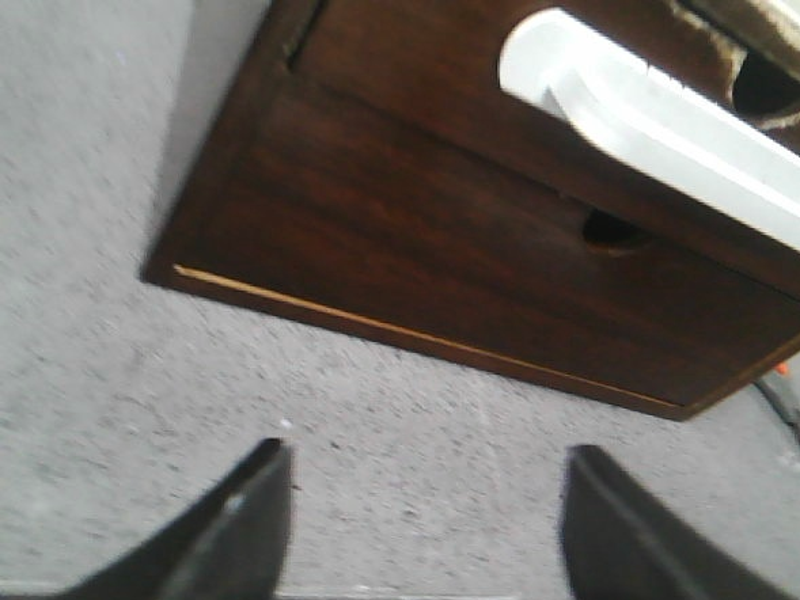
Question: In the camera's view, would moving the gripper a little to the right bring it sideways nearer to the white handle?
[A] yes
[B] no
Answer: [A] yes

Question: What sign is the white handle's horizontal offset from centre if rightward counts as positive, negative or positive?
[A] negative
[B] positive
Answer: [B] positive

